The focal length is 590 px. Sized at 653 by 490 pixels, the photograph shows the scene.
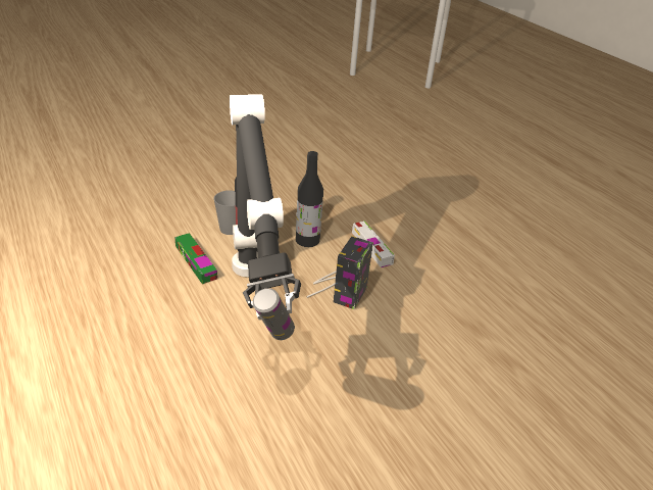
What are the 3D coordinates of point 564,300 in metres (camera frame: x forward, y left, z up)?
(1.688, -0.679, -0.158)

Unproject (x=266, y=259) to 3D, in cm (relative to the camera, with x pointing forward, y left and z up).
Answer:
(124.0, 12.5, -3.1)

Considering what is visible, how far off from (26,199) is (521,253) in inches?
62.66

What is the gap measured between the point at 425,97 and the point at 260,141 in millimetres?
1639

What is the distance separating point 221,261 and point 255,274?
0.524 metres

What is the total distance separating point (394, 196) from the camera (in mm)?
2073

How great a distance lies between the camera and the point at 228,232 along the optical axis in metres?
1.823

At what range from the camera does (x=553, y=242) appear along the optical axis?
1914 mm

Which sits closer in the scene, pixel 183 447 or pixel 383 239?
pixel 183 447

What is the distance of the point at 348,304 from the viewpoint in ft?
5.244

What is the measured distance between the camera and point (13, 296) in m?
1.555

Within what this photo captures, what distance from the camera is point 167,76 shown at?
2792 mm

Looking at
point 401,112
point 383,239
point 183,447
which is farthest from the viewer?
point 401,112

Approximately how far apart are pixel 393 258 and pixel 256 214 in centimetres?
57.7

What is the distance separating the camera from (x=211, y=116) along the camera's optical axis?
2.478 m

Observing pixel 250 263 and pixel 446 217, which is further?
pixel 446 217

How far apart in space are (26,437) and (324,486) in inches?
24.70

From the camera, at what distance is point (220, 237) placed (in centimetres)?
181.9

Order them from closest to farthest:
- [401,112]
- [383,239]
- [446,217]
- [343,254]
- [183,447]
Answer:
[183,447]
[343,254]
[383,239]
[446,217]
[401,112]

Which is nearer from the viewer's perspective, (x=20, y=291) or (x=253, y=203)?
(x=253, y=203)

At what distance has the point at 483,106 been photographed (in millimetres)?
2750

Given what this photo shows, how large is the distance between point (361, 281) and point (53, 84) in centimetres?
186.5

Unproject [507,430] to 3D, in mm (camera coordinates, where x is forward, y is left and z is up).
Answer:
(1322, -404, -413)
